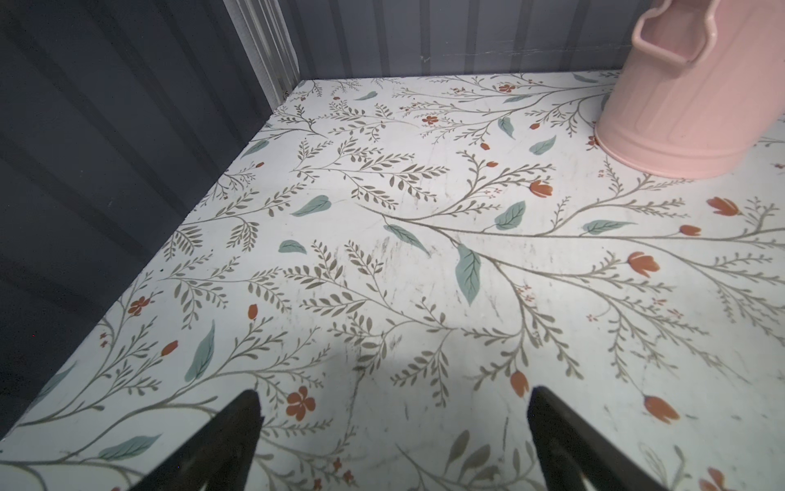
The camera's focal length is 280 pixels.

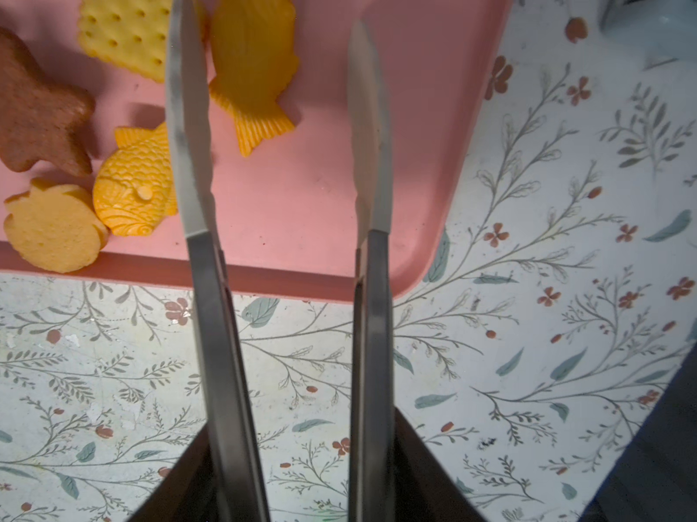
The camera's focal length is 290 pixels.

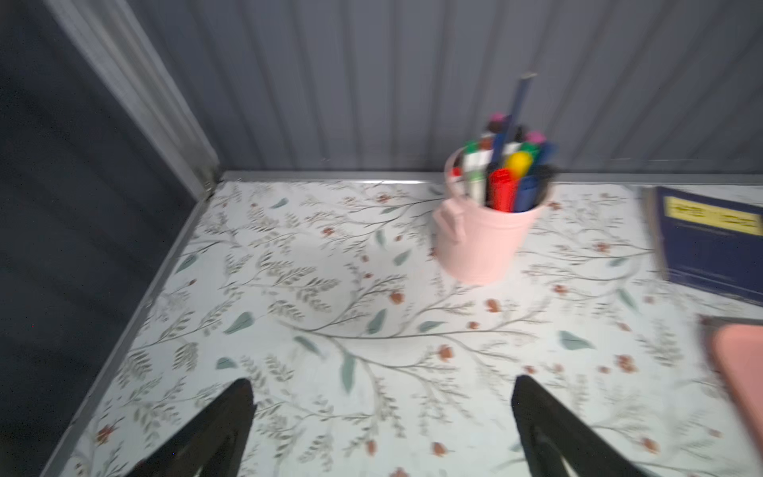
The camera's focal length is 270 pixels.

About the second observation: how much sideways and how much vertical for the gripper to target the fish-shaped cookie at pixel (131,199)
Move the gripper 83 mm left and 50 mm up.
